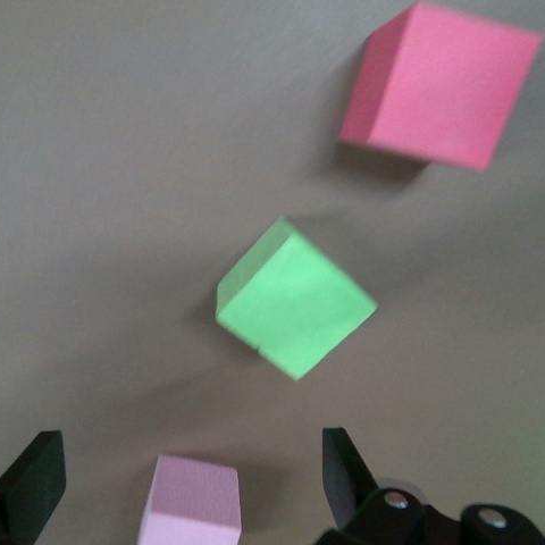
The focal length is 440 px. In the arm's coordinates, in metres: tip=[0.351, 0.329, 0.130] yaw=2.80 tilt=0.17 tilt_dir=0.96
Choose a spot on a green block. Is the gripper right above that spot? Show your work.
Green block: at (290, 303)
Going straight down, the gripper lands at: (213, 307)
Gap right in the image ~ 0.043 m
Gap up in the image ~ 0.025 m
Image right, in the arm's axes = (cos(yaw), sin(yaw)) = (cos(2.80), sin(2.80)) = (-0.942, 0.335)
Image up, in the arm's axes = (-sin(yaw), cos(yaw)) = (-0.335, -0.942)
Move = gap right * image right + gap up * image up = 0.043 * (-0.942, 0.335) + 0.025 * (-0.335, -0.942) = (-0.049, -0.009) m
Target = tip + move = (0.351, 0.329) + (-0.049, -0.009) = (0.302, 0.320) m
Length of the move = sqrt((-0.049)**2 + (-0.009)**2) = 0.050 m
Lined up (within 0.02 m)? 0.050 >= 0.02, so no
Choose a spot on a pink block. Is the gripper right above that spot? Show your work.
Pink block: at (443, 73)
Going straight down, the gripper lands at: (213, 307)
Gap right in the image ~ 0.109 m
Gap up in the image ~ 0.135 m
Image right, in the arm's axes = (cos(yaw), sin(yaw)) = (cos(2.80), sin(2.80)) = (-0.942, 0.335)
Image up, in the arm's axes = (-sin(yaw), cos(yaw)) = (-0.335, -0.942)
Move = gap right * image right + gap up * image up = 0.109 * (-0.942, 0.335) + 0.135 * (-0.335, -0.942) = (-0.148, -0.091) m
Target = tip + move = (0.351, 0.329) + (-0.148, -0.091) = (0.203, 0.238) m
Length of the move = sqrt((-0.148)**2 + (-0.091)**2) = 0.174 m
Lined up (within 0.02 m)? 0.174 >= 0.02, so no
